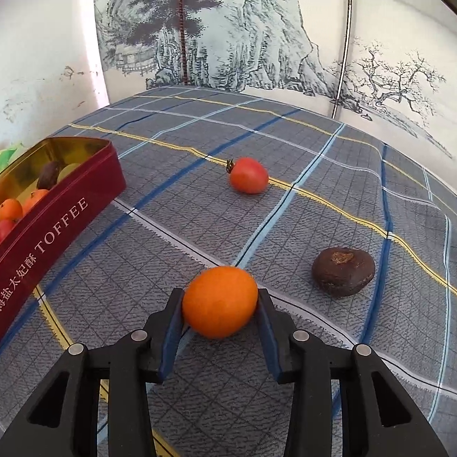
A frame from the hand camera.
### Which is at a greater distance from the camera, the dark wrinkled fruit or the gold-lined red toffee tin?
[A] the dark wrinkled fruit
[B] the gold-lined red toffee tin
B

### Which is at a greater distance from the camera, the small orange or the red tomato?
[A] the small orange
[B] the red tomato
B

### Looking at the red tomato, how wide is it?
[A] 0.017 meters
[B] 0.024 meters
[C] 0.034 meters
C

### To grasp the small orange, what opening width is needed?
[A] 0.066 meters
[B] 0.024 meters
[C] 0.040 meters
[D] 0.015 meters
C

